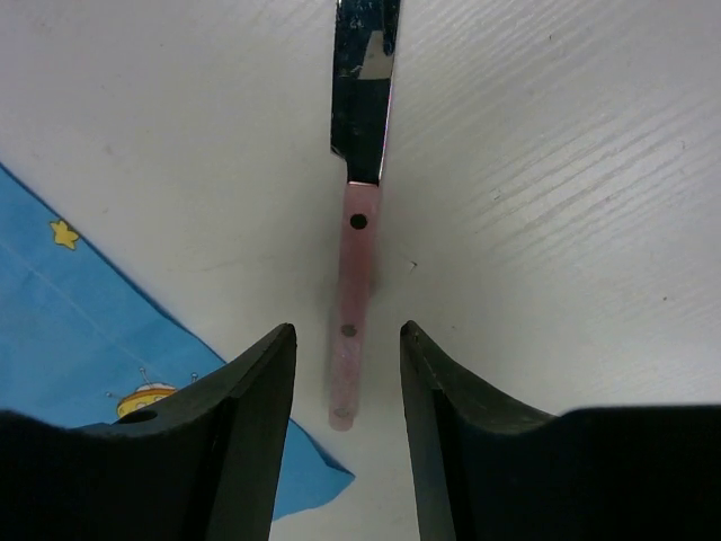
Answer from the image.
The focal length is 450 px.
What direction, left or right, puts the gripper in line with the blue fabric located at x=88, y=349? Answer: left
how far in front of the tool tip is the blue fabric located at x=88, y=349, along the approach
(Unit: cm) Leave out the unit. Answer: 2.2
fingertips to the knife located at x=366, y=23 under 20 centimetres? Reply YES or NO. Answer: YES
